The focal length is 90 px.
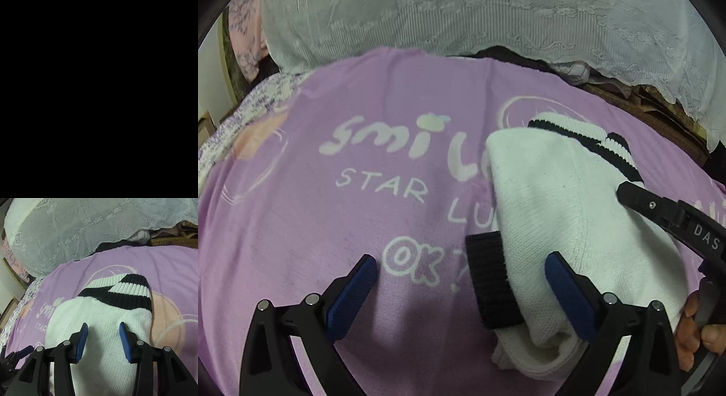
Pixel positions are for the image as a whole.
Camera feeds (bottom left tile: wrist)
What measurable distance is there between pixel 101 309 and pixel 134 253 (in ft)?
0.716

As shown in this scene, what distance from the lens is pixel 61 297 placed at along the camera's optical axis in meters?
0.297

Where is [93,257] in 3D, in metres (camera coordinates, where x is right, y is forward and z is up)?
(-0.025, 0.398, 0.179)

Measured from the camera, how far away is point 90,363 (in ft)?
0.284

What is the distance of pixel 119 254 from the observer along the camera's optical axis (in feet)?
0.989

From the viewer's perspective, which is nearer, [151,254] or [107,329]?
[107,329]

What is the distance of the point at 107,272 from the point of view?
0.904ft

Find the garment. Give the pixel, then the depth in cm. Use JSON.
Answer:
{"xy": [103, 319], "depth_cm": 12.8}

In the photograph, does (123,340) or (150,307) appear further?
(150,307)

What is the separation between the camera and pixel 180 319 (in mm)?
97

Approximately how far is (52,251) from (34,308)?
42.1 cm

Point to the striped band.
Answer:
[126,292]

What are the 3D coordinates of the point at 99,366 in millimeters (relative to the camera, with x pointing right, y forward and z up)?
(-1, 81, -75)

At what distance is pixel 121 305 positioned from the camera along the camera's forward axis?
0.134 m

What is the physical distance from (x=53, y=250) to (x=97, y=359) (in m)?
0.688

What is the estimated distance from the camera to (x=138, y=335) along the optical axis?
0.300ft

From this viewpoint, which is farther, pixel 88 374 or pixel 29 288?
pixel 29 288

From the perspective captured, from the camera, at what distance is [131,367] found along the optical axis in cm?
6.9

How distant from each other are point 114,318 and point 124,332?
0.111 ft
